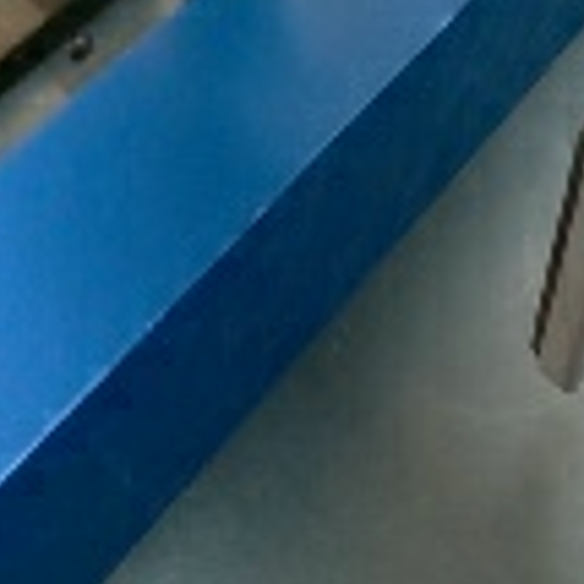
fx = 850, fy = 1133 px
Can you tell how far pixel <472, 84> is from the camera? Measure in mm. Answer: 167 millimeters
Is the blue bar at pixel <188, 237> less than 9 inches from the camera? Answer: yes
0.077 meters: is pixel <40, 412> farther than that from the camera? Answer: yes
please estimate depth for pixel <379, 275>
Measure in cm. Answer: 16.9 centimeters
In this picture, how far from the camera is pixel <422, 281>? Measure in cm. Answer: 16.8 centimeters
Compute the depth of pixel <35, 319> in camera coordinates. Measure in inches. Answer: 4.9 inches
